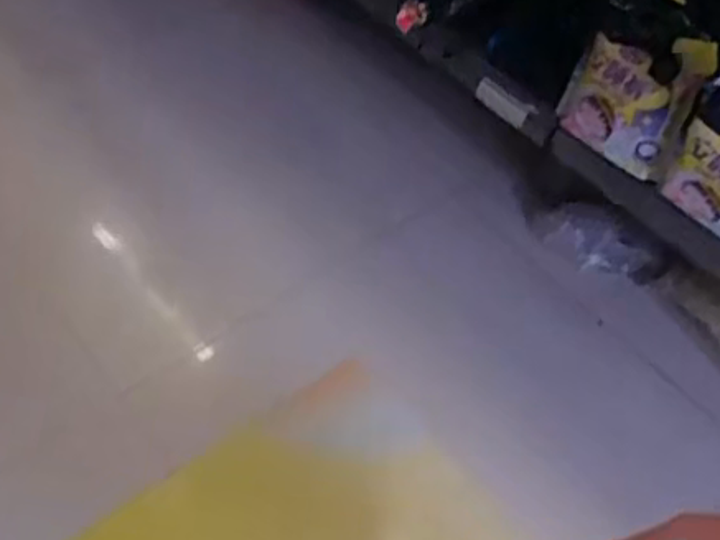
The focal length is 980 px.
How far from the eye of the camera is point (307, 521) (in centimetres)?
117.9

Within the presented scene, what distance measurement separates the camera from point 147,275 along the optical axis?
1608 mm

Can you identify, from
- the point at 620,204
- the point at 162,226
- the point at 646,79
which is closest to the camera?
the point at 646,79

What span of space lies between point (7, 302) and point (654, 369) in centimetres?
102.1

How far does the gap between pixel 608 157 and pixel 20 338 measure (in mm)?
984

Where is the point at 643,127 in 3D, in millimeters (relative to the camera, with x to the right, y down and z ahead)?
(376, -190, 1273)

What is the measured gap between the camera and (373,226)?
1563 mm

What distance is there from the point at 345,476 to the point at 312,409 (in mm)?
128

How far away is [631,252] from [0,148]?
100.9cm

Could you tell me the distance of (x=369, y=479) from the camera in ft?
4.02

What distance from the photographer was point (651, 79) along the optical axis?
1.26 meters

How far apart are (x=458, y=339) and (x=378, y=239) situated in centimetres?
23.6

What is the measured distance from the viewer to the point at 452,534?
3.956ft

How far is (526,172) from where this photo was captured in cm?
147.5

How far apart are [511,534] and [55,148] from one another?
0.94 m

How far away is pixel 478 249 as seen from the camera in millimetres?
1489

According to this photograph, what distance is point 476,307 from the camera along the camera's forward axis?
4.723 ft

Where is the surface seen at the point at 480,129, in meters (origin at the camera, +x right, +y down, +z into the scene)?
(0.185, -0.218, 1.482)

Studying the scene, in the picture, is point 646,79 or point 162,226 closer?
point 646,79

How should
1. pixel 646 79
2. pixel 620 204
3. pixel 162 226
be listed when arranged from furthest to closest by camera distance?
pixel 162 226 → pixel 620 204 → pixel 646 79

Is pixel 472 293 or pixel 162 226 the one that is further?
pixel 162 226

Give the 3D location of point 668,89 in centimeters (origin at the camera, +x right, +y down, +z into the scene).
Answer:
(40.5, -23.8, 125.6)
